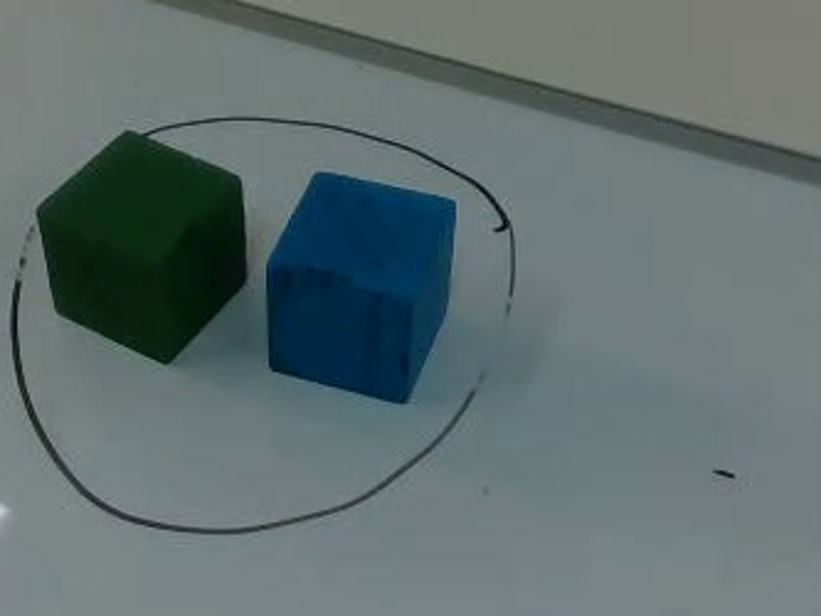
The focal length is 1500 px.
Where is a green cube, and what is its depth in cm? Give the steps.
Position in the image: (144, 240)
Edge pixels: (50, 196), (238, 290)
Apparent span = √((238 - 50)² + (290 - 196)²) = 210 px
Actual span ≈ 7.3 cm
Depth = focal length · actual span / apparent span = 1500 · 7.3 / 210 = 52.1 cm
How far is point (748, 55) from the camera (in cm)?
64.5
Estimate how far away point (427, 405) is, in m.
0.504
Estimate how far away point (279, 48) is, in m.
0.639
